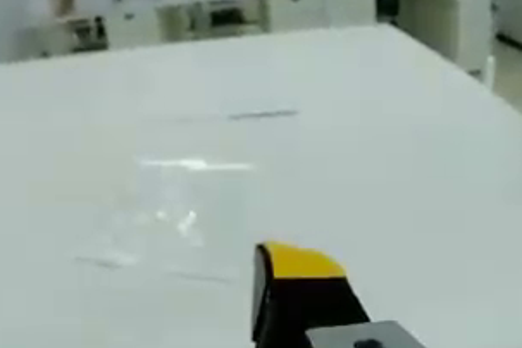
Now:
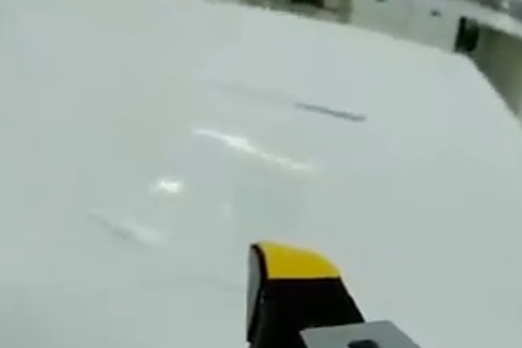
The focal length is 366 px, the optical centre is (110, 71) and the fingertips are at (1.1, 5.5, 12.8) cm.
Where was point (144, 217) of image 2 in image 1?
[116, 247]
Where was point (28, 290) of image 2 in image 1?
[23, 329]
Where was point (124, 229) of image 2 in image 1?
[102, 260]
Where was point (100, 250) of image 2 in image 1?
[87, 283]
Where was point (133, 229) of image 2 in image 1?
[110, 259]
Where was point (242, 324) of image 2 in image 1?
[245, 324]
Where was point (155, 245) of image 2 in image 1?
[134, 267]
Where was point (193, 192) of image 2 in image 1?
[158, 215]
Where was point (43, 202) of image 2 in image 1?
[25, 257]
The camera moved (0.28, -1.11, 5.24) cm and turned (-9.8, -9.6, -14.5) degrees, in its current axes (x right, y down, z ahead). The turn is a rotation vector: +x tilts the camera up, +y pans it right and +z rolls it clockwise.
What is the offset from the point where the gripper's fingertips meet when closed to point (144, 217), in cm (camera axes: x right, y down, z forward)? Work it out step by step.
Same point in image 1: (116, 247)
Lens distortion: too large to triangulate
Depth by eye: about 33.6 cm
Right of the camera: about 3.3 cm
Down from the camera: about 14.2 cm
Offset = (right, down, depth) - fingertips = (3.3, 14.2, 33.6) - (1.1, 5.5, 12.8) = (2.2, 8.7, 20.8) cm
If I closed now, would that point be between the fingertips? no
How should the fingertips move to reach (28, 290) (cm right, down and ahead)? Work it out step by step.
Same point in image 1: (23, 329)
Lens distortion: too large to triangulate
Depth by eye: about 25.6 cm
Right of the camera: about -6.7 cm
Down from the camera: about 17.9 cm
Offset = (right, down, depth) - fingertips = (-6.7, 17.9, 25.6) - (1.1, 5.5, 12.8) = (-7.8, 12.4, 12.8) cm
If I closed now, would that point be between the fingertips? no
